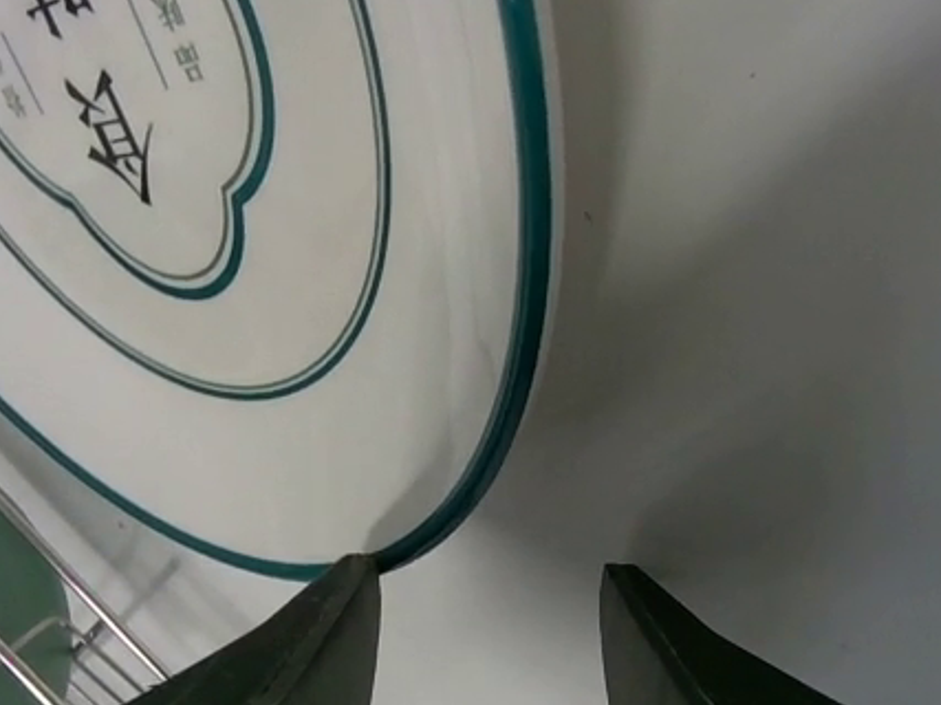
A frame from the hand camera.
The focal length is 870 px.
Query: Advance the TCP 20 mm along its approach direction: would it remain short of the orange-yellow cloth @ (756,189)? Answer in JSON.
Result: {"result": null}
